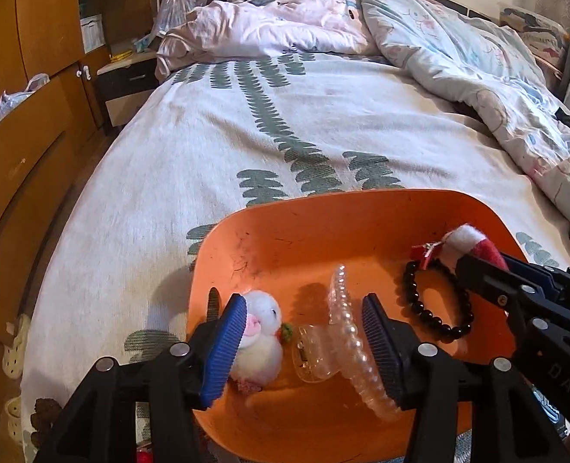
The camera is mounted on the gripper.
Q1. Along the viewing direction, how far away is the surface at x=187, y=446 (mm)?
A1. 41 millimetres, roughly.

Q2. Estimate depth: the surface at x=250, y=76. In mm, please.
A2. 524 millimetres or so.

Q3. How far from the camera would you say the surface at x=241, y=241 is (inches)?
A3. Looks like 7.0 inches.

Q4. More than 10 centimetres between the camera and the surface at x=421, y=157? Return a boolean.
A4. True

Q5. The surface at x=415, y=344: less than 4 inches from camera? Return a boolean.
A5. True

